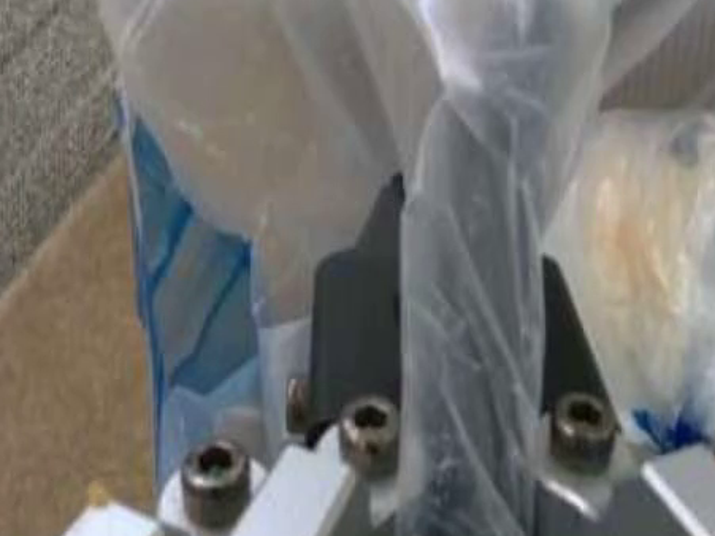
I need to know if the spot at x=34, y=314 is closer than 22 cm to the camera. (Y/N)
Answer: N
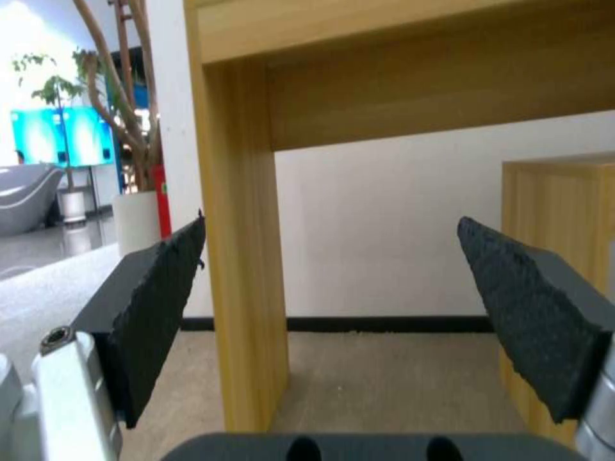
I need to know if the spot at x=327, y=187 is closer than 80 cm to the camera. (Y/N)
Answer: N
